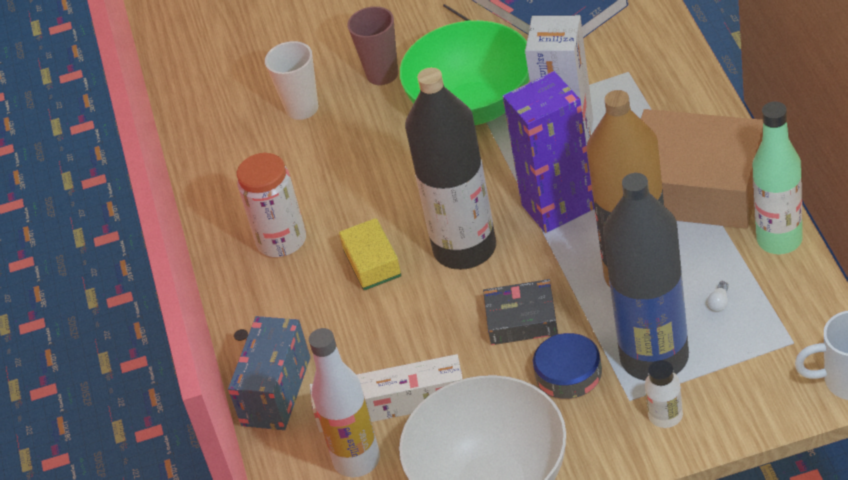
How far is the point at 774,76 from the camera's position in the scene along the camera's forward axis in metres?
3.640

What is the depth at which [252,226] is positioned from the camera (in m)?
2.752

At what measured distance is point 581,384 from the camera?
8.254 feet

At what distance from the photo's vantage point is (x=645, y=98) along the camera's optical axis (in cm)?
288.8

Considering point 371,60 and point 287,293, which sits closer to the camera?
point 287,293

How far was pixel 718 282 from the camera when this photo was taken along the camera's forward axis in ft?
8.620

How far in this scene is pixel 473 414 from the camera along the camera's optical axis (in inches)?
98.28

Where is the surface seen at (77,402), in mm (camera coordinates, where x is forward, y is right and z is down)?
(3638, -622, 292)

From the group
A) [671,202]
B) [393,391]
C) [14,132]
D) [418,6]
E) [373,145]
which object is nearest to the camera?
[393,391]

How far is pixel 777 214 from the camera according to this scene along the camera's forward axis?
2.592m

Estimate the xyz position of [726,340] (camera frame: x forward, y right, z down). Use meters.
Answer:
(2.559, 0.382, 0.127)

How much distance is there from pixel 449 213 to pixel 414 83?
353mm

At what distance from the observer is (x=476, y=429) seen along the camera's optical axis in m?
2.499

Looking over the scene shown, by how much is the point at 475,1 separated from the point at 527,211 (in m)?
0.466

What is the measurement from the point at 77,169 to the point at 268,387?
1655 millimetres

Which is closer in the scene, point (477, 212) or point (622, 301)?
point (622, 301)

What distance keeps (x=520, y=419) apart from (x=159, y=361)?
1333 millimetres
